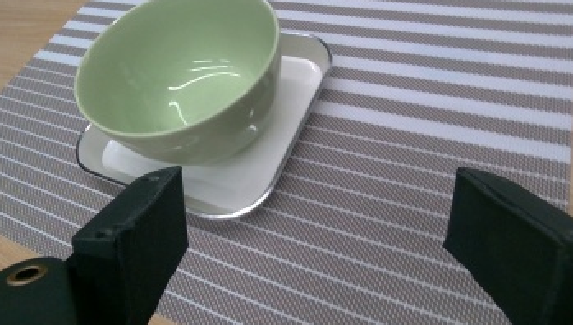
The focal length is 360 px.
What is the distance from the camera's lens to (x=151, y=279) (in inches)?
3.03

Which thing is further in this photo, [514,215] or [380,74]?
[380,74]

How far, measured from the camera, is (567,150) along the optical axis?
0.193 meters

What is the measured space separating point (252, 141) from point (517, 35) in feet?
0.635

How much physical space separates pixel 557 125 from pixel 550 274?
0.584ft

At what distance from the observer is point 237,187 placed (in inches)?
8.61

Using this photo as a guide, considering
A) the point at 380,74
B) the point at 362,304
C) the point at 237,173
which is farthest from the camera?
the point at 380,74

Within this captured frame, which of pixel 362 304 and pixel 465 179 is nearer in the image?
pixel 465 179

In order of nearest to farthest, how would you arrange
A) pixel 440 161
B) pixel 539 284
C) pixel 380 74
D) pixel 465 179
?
pixel 539 284 → pixel 465 179 → pixel 440 161 → pixel 380 74

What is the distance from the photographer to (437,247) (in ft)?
0.590

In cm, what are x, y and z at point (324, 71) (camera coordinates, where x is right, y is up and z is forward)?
(2.6, 6.3, 24.6)

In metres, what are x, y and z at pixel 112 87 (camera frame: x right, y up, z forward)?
(-0.114, 0.049, 0.233)

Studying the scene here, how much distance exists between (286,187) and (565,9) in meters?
0.228

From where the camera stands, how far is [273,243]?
0.198 meters

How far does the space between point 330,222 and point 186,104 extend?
14.4 cm

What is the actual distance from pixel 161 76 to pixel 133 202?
21.1cm

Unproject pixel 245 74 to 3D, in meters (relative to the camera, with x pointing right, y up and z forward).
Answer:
(-0.031, 0.066, 0.269)

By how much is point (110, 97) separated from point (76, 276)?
191 millimetres

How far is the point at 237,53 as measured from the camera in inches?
10.43

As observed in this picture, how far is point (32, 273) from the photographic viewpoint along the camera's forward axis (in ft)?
0.212

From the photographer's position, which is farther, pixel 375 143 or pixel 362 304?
pixel 375 143

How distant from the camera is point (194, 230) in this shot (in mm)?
213

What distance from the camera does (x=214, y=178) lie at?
0.744 feet
